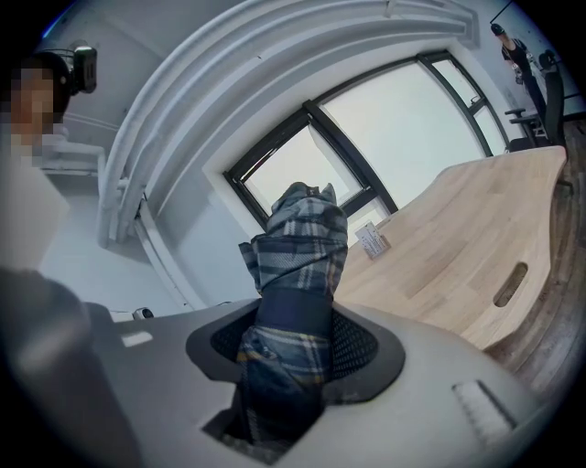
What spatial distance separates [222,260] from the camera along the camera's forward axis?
0.950 metres

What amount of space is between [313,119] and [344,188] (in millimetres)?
618

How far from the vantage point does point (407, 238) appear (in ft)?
1.512

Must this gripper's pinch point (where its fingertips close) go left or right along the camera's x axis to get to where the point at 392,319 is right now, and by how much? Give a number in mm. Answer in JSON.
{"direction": "right", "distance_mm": 64}

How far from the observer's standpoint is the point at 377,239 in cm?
52.9

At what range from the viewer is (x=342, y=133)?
2.870 ft

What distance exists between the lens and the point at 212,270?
3.252 feet

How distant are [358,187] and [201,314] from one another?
3.903ft

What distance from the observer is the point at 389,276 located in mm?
382

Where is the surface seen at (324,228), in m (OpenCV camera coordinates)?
(0.022, -0.002, 0.098)

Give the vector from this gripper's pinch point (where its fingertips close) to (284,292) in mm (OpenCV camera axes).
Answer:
(0, -13, -20)

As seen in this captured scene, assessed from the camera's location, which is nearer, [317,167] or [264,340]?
[264,340]

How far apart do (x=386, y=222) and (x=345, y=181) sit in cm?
50.1

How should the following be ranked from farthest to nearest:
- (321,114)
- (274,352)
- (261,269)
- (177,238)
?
1. (177,238)
2. (321,114)
3. (261,269)
4. (274,352)

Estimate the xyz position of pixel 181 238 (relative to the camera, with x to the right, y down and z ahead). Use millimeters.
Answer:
(-990, 59, 1013)

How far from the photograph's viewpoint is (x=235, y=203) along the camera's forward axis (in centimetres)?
99.2

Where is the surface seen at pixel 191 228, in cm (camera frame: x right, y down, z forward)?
(-83.4, -2.0, 96.9)

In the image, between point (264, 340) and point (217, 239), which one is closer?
point (264, 340)

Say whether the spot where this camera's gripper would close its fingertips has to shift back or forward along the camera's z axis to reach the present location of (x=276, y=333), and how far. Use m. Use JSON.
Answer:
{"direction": "back", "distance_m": 0.032}

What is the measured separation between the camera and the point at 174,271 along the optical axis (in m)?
0.838

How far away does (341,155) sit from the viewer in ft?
3.124

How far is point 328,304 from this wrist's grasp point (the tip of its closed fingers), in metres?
0.035

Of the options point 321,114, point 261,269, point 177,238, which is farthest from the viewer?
point 177,238

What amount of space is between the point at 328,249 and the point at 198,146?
4.081 feet

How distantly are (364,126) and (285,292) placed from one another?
4.338 ft

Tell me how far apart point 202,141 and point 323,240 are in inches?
48.26

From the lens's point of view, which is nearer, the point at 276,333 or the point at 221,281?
the point at 276,333
